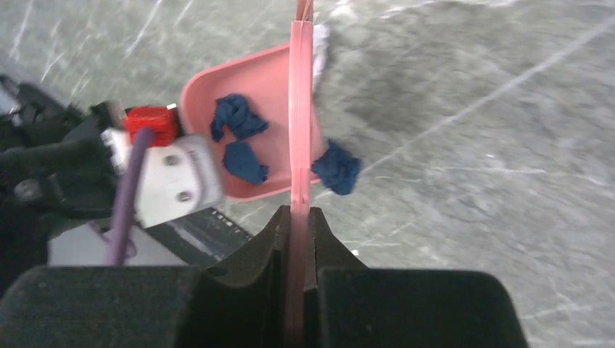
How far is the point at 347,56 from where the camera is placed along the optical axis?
30.3cm

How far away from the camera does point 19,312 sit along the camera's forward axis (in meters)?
0.031

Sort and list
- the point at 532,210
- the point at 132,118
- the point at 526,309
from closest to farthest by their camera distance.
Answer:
the point at 132,118 → the point at 532,210 → the point at 526,309

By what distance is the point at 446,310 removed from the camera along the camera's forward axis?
3.2 cm

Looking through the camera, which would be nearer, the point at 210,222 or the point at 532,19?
the point at 532,19

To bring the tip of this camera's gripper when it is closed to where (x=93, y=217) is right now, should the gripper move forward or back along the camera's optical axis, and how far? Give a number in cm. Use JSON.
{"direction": "forward", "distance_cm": 5.7}

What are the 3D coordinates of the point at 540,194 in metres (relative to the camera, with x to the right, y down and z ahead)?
(0.211, 0.020, 0.289)

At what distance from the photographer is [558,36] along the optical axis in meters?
0.245

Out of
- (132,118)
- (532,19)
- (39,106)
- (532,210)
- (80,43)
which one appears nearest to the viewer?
(132,118)

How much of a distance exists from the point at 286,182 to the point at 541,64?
0.258 metres

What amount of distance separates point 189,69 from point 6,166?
226 mm

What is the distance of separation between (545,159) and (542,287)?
0.138m

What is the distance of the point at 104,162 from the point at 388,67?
24.4cm

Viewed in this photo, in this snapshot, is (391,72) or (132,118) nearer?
(132,118)

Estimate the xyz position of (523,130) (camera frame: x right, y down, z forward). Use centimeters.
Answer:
(18.6, -3.7, 27.5)

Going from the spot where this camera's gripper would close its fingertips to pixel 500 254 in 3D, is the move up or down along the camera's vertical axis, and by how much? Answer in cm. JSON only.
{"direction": "down", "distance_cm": 6.6}

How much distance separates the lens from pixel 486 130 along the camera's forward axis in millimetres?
285

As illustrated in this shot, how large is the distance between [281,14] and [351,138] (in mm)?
141

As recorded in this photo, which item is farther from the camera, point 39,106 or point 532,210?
point 39,106

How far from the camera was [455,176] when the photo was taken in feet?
1.012

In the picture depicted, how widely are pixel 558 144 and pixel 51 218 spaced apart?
0.381m

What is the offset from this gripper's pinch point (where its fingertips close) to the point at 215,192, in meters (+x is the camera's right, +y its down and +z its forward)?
(-0.049, -0.008, 0.025)

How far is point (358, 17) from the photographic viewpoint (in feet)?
0.944

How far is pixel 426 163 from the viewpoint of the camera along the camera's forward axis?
313 mm

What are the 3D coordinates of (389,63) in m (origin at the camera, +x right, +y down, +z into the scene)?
(0.071, -0.102, 0.292)

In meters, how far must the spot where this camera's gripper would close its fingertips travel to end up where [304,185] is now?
0.014

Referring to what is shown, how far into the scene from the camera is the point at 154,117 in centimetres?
14.5
